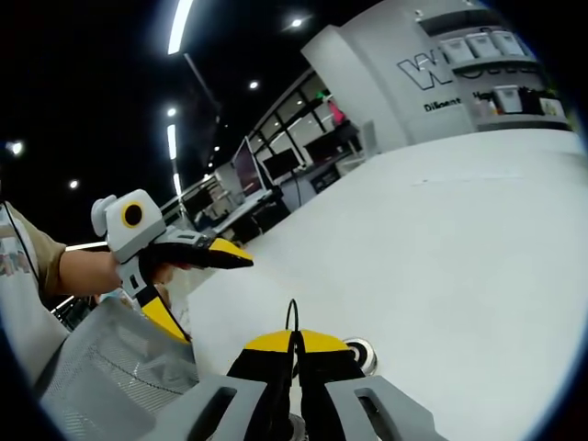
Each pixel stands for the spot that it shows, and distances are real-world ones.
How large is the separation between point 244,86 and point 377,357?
11.443 ft

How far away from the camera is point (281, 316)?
0.25 metres

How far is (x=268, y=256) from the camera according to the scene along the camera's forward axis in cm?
47.6

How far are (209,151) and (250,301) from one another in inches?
27.49

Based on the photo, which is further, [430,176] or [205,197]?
[205,197]

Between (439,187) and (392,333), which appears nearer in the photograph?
(392,333)

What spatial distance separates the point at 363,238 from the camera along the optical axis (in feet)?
1.08

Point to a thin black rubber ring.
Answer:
[292, 317]

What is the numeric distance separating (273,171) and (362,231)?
7.615 ft

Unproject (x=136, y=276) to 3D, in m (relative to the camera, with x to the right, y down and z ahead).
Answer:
(-0.168, 0.044, 0.150)

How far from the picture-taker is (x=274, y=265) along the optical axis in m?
0.42

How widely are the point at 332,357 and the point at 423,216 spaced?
0.30 metres

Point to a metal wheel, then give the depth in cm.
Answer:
(360, 353), 13.1 cm

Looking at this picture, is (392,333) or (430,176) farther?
(430,176)

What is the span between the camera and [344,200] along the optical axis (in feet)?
1.85

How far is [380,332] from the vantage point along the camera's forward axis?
6.19 inches

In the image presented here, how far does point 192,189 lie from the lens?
4142 mm

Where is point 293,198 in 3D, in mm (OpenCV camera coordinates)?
(-29, -367, 2036)

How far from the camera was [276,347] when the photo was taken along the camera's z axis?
0.08 meters
